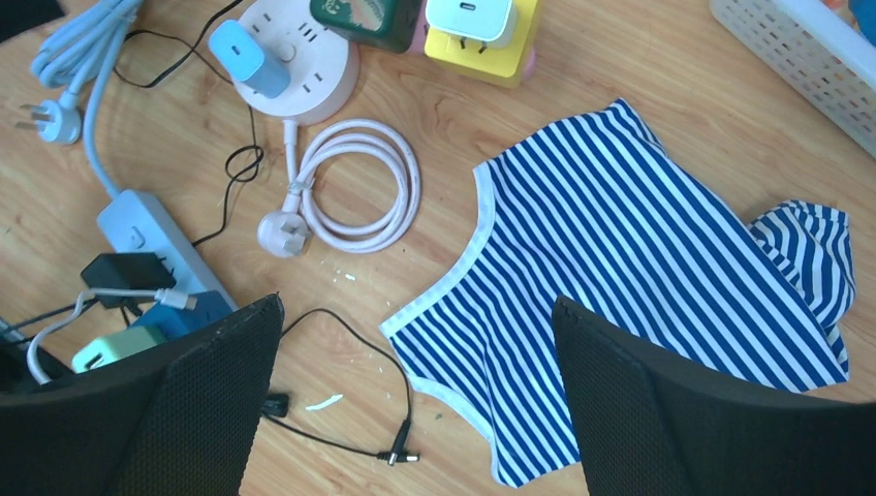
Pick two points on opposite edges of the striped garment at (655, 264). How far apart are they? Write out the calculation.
Actual span: about 32.2 cm
Edge pixels: (395, 349), (830, 208)
Span in pixels = sqrt((830 - 395)^2 + (349 - 208)^2) = 457 px
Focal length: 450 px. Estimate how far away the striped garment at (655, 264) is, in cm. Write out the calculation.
Depth = focal length * actual span / span in pixels = 450 * 32.2 / 457 = 31.7 cm
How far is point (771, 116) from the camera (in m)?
0.322
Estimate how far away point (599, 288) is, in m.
0.322
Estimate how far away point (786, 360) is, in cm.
27.0
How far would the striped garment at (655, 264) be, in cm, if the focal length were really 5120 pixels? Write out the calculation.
Depth = focal length * actual span / span in pixels = 5120 * 32.2 / 457 = 360.8 cm
